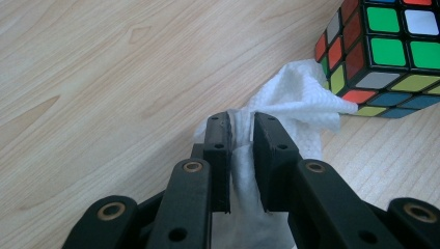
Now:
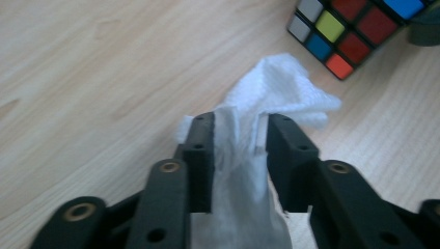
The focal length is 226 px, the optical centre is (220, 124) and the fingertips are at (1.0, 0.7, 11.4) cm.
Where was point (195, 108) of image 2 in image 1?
[219, 110]
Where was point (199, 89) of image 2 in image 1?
[224, 92]
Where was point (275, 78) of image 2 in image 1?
[290, 80]
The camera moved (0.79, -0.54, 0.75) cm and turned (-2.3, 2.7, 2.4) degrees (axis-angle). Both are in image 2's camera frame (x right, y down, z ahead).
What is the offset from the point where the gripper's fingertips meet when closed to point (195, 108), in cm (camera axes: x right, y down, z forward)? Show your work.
Same point in image 1: (219, 110)
Lens distortion: small
Without the rotation = (219, 110) rotated by (2.3, -2.7, -2.4) degrees = (208, 101)
Shift in x = 208 - 195 = 13 px
Pixels from centre = 208 - 220 = -12 px
Depth = (focal length * move right - pixels from centre * move ahead) / shift = (226 * 0.79 - (-12) * 0.75) / 13 = (178.54 - (-9)) / 13 = 187.54 / 13 = 14.4 cm
Right of the camera = (x - centre x) * depth / focal length = (195 - 220) * 14.4 / 226 = -1.6 cm
Down from the camera = (y - centre y) * depth / focal length = (108 - 124) * 14.4 / 226 = -1.0 cm
From the fingertips = (right, down, depth) - fingertips = (-1.6, -1.0, 14.4) - (1.0, 0.7, 11.4) = (-2.6, -1.7, 3.0) cm
Between the fingers? no
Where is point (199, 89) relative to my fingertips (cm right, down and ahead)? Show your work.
Same point in image 1: (224, 92)
Lens distortion: small
Without the rotation = (224, 92) rotated by (2.3, -2.7, -2.4) degrees = (212, 83)
Shift in x = 212 - 199 = 13 px
Pixels from centre = 212 - 220 = -8 px
Depth = (focal length * move right - pixels from centre * move ahead) / shift = (226 * 0.79 - (-8) * 0.75) / 13 = (178.54 - (-6)) / 13 = 184.54 / 13 = 14.2 cm
Right of the camera = (x - centre x) * depth / focal length = (199 - 220) * 14.2 / 226 = -1.3 cm
Down from the camera = (y - centre y) * depth / focal length = (89 - 124) * 14.2 / 226 = -2.2 cm
From the fingertips = (right, down, depth) - fingertips = (-1.3, -2.2, 14.2) - (1.0, 0.7, 11.4) = (-2.3, -2.9, 2.8) cm
Between the fingers? no
